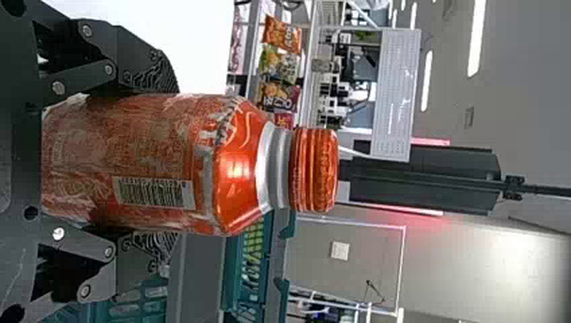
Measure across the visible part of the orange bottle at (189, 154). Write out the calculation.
True span ≈ 6.2 cm
Endpoints: (187, 231), (192, 96)
Span in pixels = √((192 - 187)² + (231 - 96)²) = 135 px
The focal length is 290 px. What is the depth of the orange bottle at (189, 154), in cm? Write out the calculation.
Depth = focal length · true span / span in pixels = 290 · 6.2 / 135 = 13.3 cm
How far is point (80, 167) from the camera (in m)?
0.13
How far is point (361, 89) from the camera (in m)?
8.19
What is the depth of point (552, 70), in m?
2.45
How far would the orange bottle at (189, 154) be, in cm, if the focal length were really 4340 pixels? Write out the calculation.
Depth = focal length · true span / span in pixels = 4340 · 6.2 / 135 = 199.3 cm
